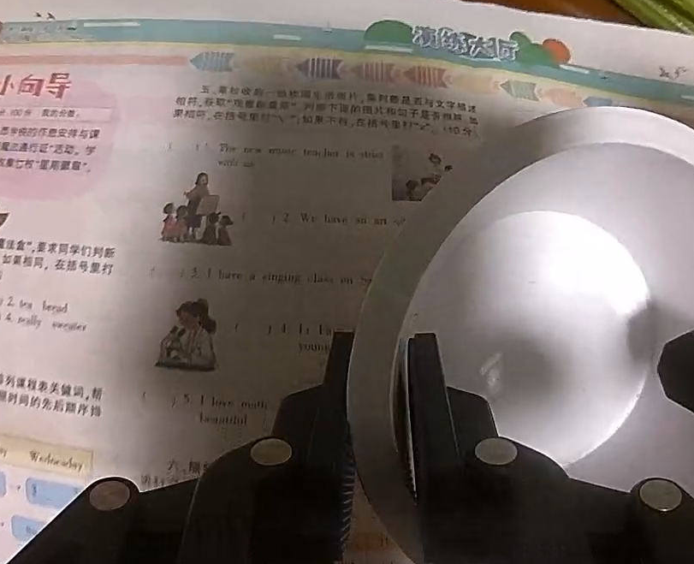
measured distance the white deep plate located at (579, 278) to point (346, 297) - 0.071m
nearer of the white deep plate located at (579, 278) and point (448, 99) - the white deep plate located at (579, 278)
point (643, 416) distance to camera - 0.133m
range to point (544, 317) - 0.141m
point (619, 359) depth value - 0.139m
point (346, 297) depth value - 0.167m
distance camera to point (578, 138) - 0.098m
